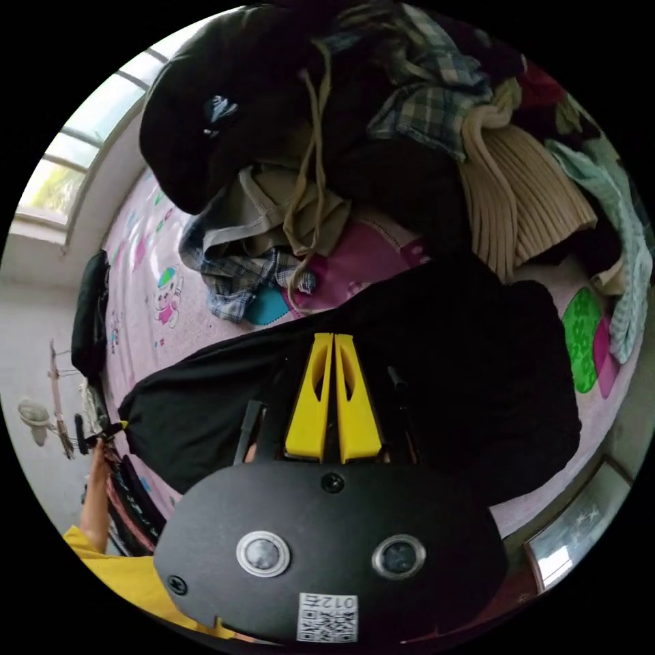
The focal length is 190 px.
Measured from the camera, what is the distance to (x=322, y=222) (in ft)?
0.519

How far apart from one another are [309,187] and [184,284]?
0.247 metres

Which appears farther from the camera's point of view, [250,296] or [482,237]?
[250,296]

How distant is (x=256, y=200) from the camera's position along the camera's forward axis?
6.43 inches

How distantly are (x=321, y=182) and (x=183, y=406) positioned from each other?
32.5 centimetres

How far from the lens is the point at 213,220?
0.170 metres

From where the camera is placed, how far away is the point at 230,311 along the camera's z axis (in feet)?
0.630

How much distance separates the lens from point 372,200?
0.141 m

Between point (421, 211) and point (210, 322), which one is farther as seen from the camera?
point (210, 322)

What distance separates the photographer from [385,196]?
0.434ft

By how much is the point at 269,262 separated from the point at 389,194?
0.129 m

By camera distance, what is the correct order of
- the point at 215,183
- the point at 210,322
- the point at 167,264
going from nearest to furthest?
the point at 215,183, the point at 210,322, the point at 167,264

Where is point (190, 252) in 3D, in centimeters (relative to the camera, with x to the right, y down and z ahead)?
(-15.5, -9.0, 17.0)

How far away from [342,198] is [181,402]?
328 mm

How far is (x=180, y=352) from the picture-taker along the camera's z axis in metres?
0.241

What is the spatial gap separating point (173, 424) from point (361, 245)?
1.212 feet

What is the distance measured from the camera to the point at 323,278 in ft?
0.597

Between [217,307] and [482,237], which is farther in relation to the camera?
[217,307]

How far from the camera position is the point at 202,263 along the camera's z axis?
0.172 meters

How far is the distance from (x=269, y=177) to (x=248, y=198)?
0.037m

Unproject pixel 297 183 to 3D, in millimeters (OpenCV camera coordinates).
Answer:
(-27, -128, 134)

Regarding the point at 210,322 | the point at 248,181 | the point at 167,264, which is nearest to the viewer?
the point at 248,181

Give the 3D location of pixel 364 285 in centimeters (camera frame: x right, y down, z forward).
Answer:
(3.3, -4.4, 17.2)
